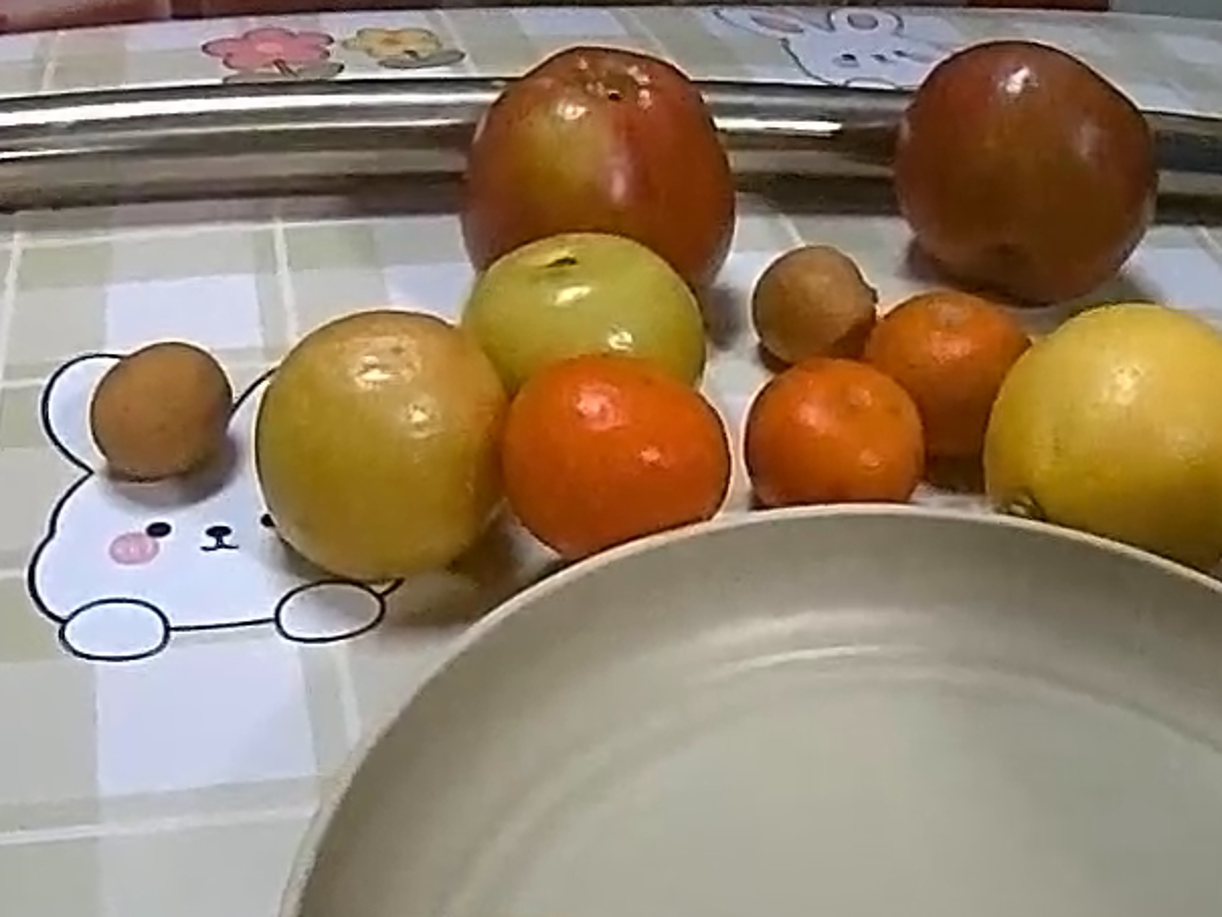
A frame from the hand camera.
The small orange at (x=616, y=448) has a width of 37 mm.
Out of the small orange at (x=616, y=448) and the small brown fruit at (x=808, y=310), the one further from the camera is the small brown fruit.
